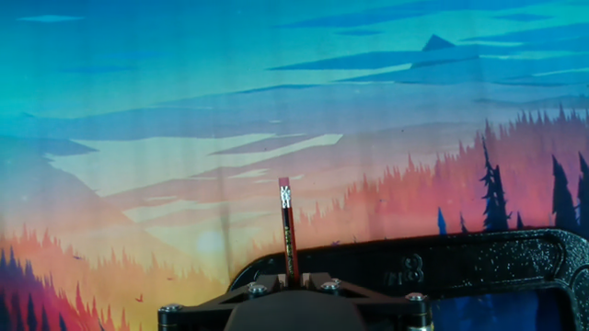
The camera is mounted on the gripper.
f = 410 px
What's the straight distance from the surface at x=282, y=154 over to the surface at x=535, y=40?
Options: 905 mm | 353 mm | 566 mm | 221 mm
-> 221 mm
is the surface at x=11, y=40 closer than 140 mm to the camera
Options: No | Yes
-> No
Could you check if the surface at x=444, y=99 is closer to the camera than 500 mm?
Options: No | Yes
-> Yes
Give me the range from the camera to the surface at x=198, y=178.
Options: 149 mm | 224 mm | 338 mm
-> 338 mm
